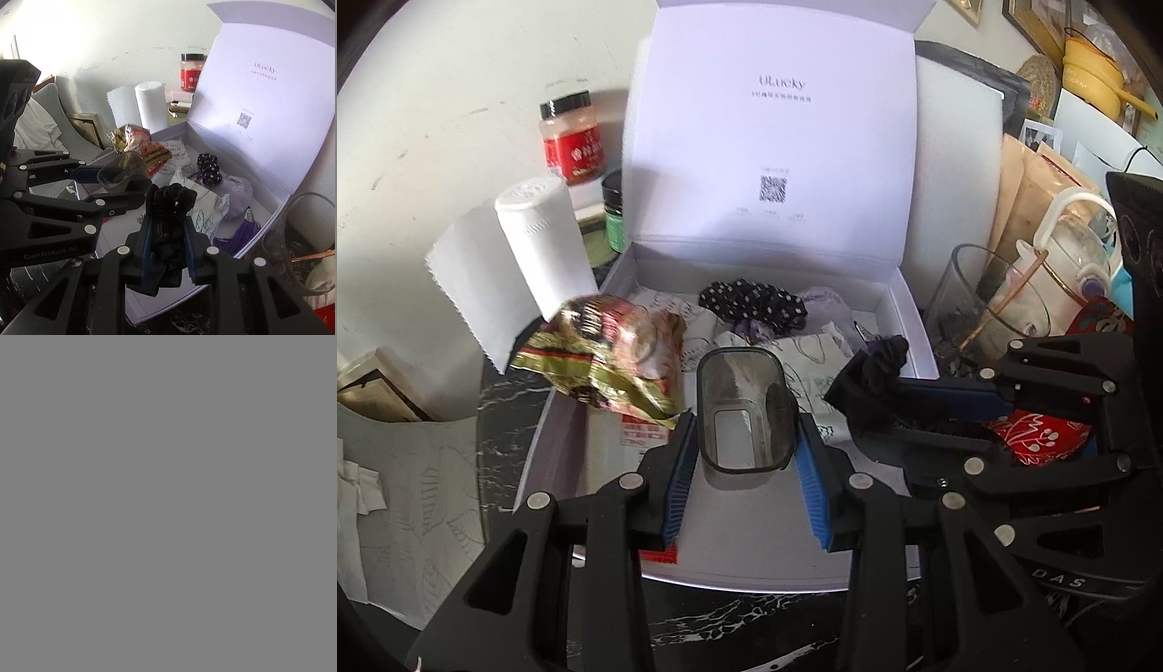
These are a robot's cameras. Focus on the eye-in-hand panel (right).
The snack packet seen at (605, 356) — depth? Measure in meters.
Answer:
About 0.157 meters.
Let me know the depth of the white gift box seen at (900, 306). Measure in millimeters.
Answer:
About 262 millimeters.
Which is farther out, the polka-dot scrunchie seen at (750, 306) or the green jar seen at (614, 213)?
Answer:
The green jar.
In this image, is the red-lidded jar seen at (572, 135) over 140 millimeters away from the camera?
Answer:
Yes.
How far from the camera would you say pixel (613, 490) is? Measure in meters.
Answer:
About 0.070 meters.
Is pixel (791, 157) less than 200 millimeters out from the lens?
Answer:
No.
